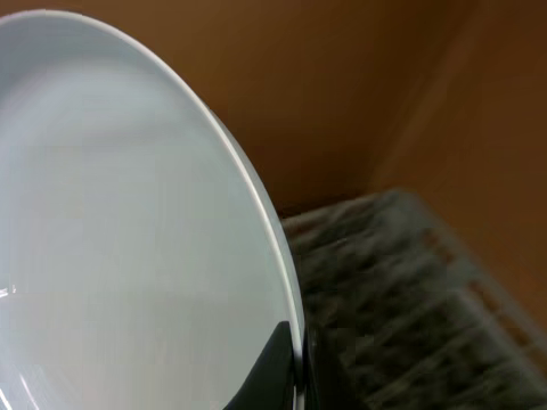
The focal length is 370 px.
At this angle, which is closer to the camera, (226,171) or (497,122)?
(226,171)

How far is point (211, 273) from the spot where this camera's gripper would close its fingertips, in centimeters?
3.6

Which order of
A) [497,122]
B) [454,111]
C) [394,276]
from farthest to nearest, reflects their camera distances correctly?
[394,276] > [454,111] > [497,122]

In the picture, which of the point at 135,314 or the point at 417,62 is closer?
the point at 135,314

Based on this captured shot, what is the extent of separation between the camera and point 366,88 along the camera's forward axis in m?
0.452

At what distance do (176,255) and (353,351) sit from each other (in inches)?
15.59

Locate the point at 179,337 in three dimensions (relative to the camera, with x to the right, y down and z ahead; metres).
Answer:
(-0.031, 0.045, 0.126)

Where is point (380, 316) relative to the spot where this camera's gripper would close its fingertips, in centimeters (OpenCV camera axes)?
(14.0, 11.7, 40.2)

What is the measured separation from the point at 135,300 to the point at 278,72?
301 mm

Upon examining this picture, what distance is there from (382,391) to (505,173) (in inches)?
11.91

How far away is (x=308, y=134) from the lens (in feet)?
1.525

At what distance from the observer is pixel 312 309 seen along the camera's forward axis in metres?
0.482

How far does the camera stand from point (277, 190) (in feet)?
1.699

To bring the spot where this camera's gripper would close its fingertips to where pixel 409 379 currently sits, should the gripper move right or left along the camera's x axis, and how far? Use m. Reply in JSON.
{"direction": "right", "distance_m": 0.164}

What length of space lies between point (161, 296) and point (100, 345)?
3.8 cm

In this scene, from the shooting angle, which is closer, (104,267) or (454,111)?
(104,267)

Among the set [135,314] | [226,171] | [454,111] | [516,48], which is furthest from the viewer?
[454,111]

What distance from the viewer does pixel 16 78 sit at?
13.7cm

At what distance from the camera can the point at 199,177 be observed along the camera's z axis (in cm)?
11.5

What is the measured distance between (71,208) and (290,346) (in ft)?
0.355

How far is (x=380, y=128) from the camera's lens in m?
0.523

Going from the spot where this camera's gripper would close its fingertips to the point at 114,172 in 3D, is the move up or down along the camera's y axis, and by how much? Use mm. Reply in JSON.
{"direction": "up", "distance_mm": 46}

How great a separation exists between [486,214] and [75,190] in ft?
1.562

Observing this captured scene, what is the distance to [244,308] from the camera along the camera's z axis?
0.366 ft

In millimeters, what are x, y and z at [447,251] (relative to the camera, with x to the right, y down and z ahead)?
(251, 67, 517)

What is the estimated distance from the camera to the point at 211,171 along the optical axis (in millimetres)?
112

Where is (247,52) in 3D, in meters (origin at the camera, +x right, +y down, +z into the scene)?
(-0.024, -0.143, 0.349)
